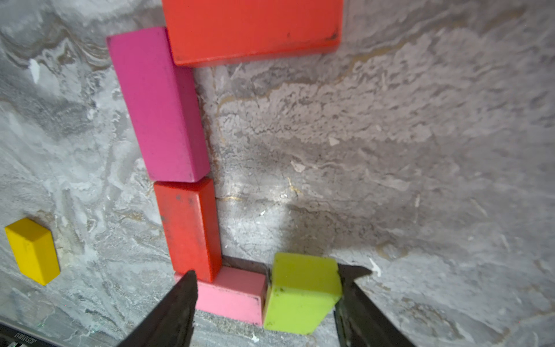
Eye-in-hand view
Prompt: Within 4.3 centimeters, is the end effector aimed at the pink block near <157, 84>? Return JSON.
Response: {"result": false}

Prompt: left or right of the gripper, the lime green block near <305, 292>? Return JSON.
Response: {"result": "right"}

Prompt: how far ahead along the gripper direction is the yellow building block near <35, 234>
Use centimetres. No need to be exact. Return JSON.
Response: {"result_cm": 6}

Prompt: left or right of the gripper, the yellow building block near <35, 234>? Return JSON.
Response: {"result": "left"}

